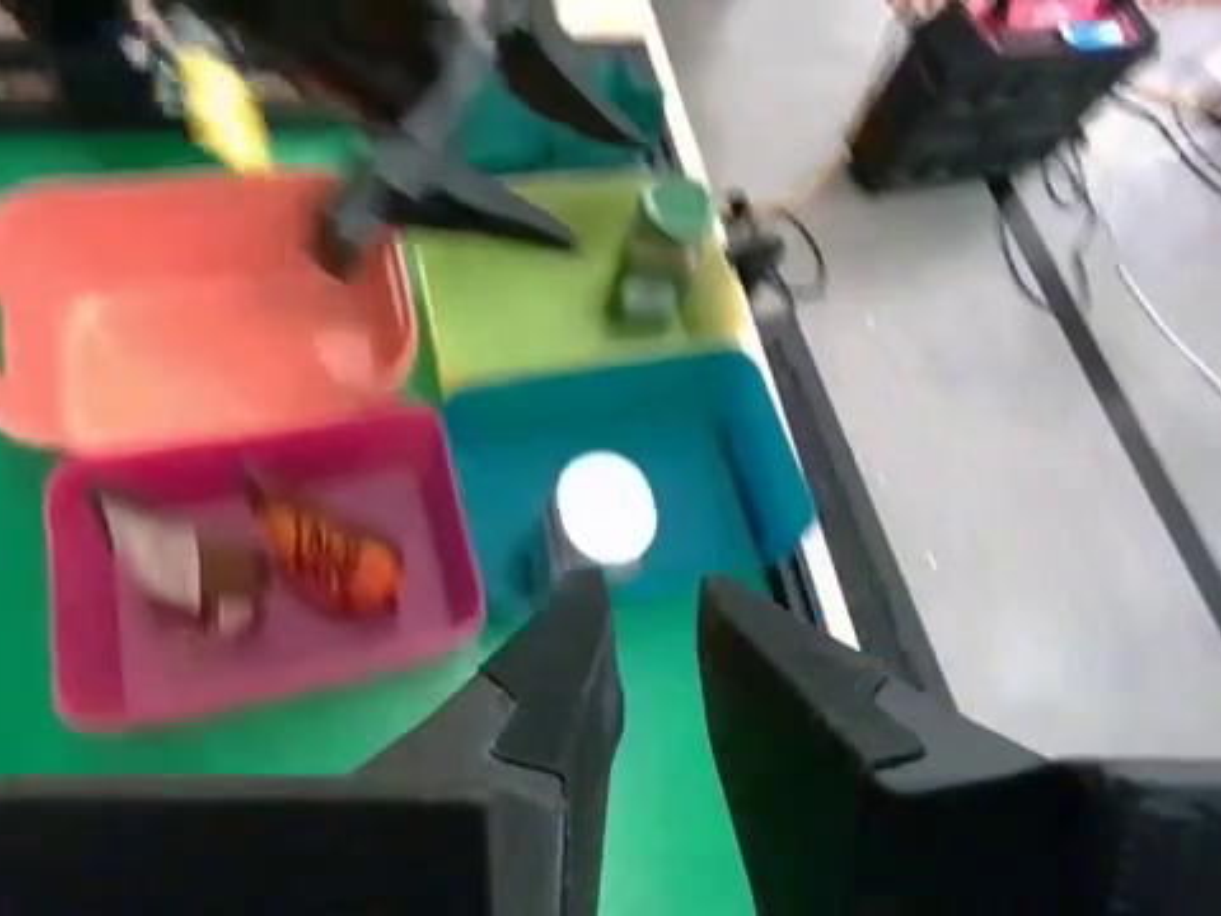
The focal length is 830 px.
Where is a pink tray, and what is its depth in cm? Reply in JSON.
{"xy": [138, 675], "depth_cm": 40.6}
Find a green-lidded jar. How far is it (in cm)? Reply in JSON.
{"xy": [675, 217], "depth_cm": 45.8}
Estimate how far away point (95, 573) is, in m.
0.40
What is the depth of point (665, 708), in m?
0.45
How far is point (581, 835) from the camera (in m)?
0.07
